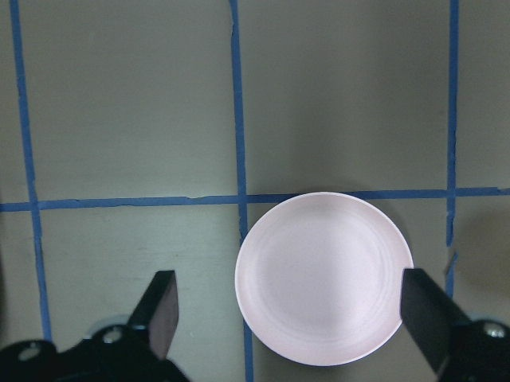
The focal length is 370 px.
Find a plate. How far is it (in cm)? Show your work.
Position in the image: (323, 260)
Opposite edges: (304, 362), (338, 193)
Span in pixels = √((338 − 304)² + (362 − 193)²) = 172 px
Real span ≈ 19.8 cm
Distance from the camera = focal length × real span / span in pixels = 370 × 19.8 / 172 = 42.6 cm
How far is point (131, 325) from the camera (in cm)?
11.0
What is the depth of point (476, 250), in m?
0.438
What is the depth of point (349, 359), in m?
0.424
